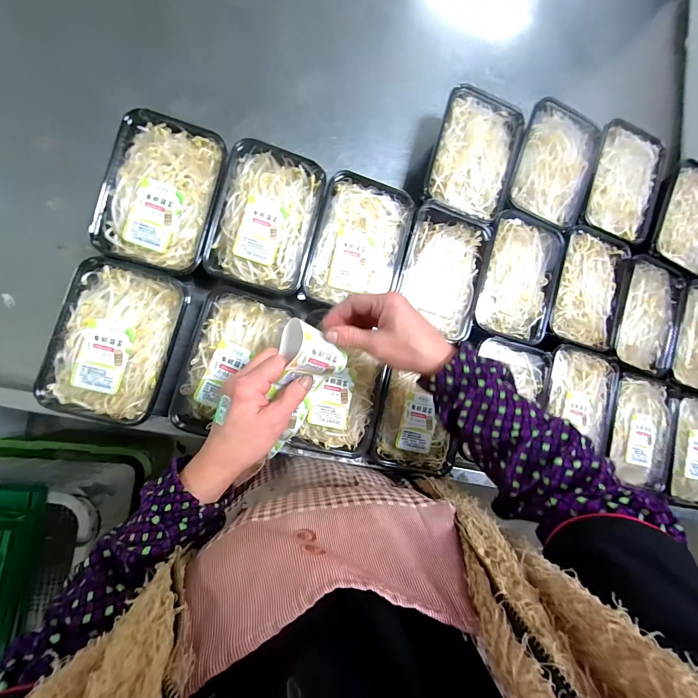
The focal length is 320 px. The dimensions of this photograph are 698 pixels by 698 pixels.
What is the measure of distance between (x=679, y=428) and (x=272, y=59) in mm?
869

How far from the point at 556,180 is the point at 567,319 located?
207 millimetres

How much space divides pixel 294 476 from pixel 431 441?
0.19m

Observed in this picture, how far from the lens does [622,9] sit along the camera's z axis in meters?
0.60

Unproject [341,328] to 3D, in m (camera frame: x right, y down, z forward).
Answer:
(-0.007, -0.021, 0.325)

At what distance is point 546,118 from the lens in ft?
1.58

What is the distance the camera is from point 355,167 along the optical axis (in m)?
0.50

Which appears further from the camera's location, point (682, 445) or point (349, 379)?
point (682, 445)

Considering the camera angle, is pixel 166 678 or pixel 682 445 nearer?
pixel 166 678

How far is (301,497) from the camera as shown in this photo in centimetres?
29.4

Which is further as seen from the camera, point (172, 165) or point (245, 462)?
point (172, 165)

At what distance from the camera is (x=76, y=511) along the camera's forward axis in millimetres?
596

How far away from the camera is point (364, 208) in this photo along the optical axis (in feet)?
1.45

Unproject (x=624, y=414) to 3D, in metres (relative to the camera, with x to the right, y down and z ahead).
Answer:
(0.429, 0.102, 0.505)

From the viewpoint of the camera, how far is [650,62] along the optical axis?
602 mm

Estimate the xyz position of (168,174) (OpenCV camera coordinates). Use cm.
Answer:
(-21.6, -20.9, 38.9)

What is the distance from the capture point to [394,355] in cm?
30.4

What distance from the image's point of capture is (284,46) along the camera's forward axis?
19.27 inches

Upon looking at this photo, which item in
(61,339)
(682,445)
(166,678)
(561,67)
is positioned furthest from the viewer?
(561,67)

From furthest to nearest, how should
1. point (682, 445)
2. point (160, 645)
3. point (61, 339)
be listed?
point (682, 445) → point (61, 339) → point (160, 645)

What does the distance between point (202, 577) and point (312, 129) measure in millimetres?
566

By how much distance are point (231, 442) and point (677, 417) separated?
2.248ft

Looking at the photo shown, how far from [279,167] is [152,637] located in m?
0.47
